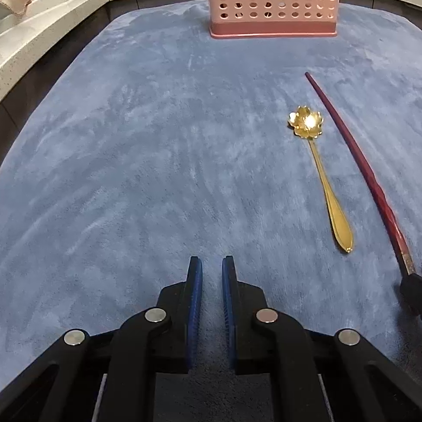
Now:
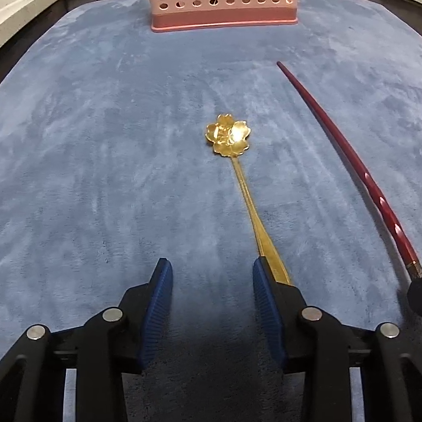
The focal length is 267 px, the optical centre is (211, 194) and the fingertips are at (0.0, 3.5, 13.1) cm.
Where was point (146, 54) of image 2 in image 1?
[213, 56]
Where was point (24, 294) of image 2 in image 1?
[121, 251]
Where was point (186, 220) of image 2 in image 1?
[277, 184]
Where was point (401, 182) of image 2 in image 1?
out of view
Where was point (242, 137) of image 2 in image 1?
[316, 124]
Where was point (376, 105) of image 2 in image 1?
[409, 105]
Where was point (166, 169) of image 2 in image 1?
[255, 146]
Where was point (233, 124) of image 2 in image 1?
[310, 113]
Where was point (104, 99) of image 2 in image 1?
[184, 91]
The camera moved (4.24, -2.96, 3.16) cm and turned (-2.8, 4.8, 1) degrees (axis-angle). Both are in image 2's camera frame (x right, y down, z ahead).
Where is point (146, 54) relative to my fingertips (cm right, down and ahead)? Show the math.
In image 1: (213, 56)
Lens distortion: too large to triangulate
Estimated depth ≈ 24.0 cm
Right of the camera ≈ -6.6 cm
Down from the camera ≈ -14.3 cm
From the fingertips = (right, down, depth) - fingertips = (-6.6, -14.3, 24.0) - (0.0, 3.5, 13.1) = (-6.6, -17.8, 10.9) cm
Between the fingers? no
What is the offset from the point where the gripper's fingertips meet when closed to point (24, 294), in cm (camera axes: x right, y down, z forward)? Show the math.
In image 1: (121, 251)
Lens distortion: too large to triangulate
Estimated depth ≈ 12.0 cm
Right of the camera ≈ -11.0 cm
Down from the camera ≈ 5.8 cm
From the fingertips = (right, down, depth) - fingertips = (-11.0, 5.8, 12.0) - (0.0, 3.5, 13.1) = (-11.0, 2.3, -1.1) cm
Between the fingers? no
